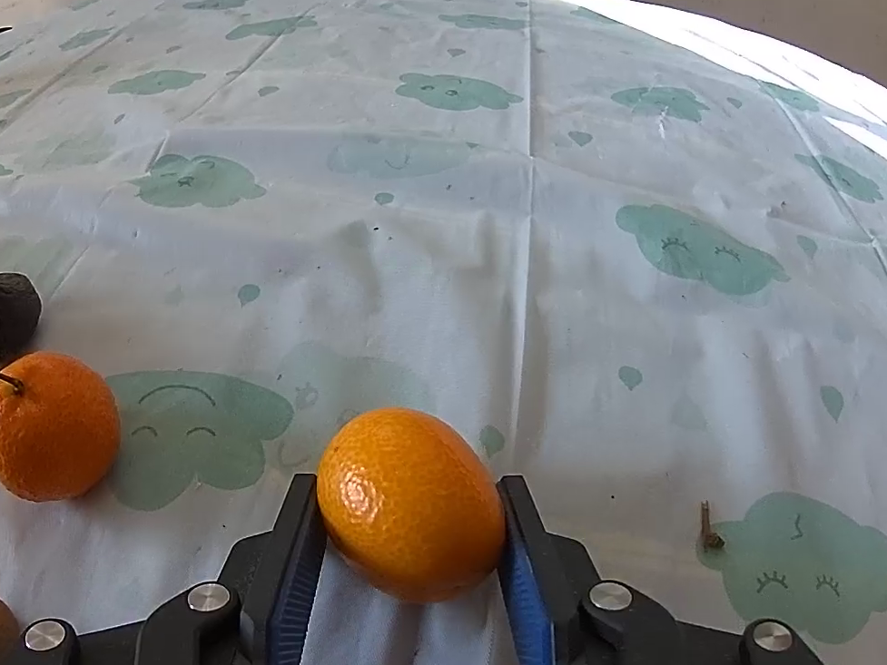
Q: Does the small orange located at x=409, y=500 measure wider than 2.1 cm across? Answer yes or no.
A: Yes
Q: Find the depth of the small orange located at x=409, y=500.
A: 10 cm
